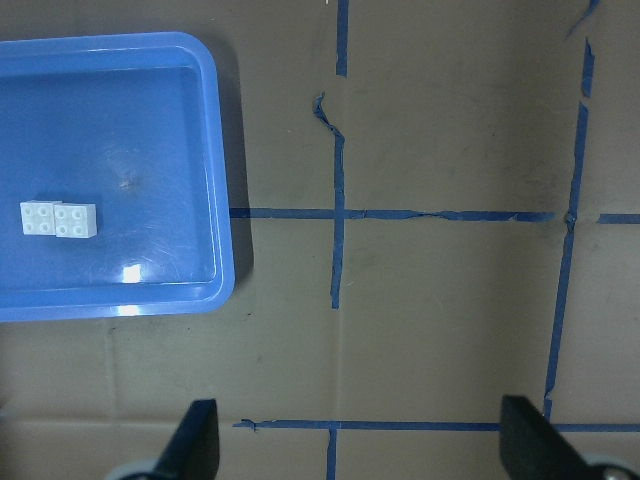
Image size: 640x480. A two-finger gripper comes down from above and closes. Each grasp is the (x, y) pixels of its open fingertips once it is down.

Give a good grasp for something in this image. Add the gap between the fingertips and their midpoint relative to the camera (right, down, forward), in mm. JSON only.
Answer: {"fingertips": [[62, 191], [64, 243]], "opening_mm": 54, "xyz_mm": [-263, -23, 472]}

